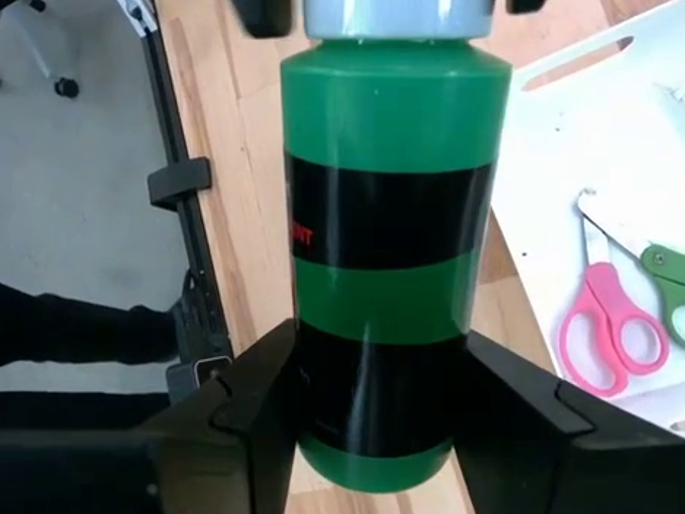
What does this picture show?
A green bottle with black bands is held between black gripper fingers above a wooden table, with a white tray holding pink-handled and green-handled scissors to the right.
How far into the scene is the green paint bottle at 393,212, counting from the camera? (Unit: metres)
0.07
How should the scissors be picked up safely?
By the handles, not the blades.
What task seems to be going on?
A gripper seems to be grasping a bottle to pick it up or move it.
